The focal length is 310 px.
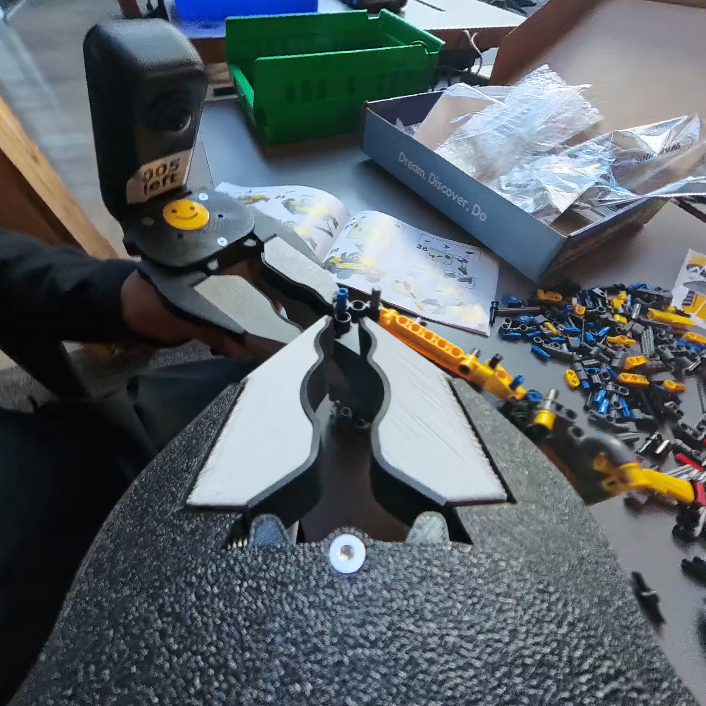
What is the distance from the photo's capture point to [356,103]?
48.3 cm

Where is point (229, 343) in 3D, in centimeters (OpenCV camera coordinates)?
(-8.0, -0.6, 20.0)

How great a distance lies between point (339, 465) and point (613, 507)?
0.618 feet

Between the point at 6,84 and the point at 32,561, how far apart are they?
393.7 cm

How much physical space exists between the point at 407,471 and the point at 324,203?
0.360 metres

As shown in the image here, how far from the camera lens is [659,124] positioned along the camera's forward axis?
13.39 inches

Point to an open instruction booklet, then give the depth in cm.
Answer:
(401, 270), 33.1 cm

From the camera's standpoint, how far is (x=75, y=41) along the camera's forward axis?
2972 mm

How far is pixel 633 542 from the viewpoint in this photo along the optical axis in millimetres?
204

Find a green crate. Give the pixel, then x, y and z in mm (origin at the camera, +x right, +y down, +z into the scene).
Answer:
[332, 71], at (-30, -389, 434)

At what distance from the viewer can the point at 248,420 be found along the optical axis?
0.268 ft

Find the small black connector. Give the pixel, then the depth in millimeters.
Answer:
(342, 316), 153 millimeters

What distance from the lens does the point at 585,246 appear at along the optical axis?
31.6 centimetres

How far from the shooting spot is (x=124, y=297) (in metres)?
0.242

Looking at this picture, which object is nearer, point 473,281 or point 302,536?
point 302,536

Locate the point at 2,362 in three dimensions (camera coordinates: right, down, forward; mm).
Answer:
(-1172, 31, 1036)

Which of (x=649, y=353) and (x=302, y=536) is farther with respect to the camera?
(x=649, y=353)

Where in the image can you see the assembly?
[421, 339]

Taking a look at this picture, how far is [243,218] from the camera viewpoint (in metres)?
0.203

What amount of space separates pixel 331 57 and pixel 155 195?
1.292 feet

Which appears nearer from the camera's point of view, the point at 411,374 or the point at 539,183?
the point at 411,374
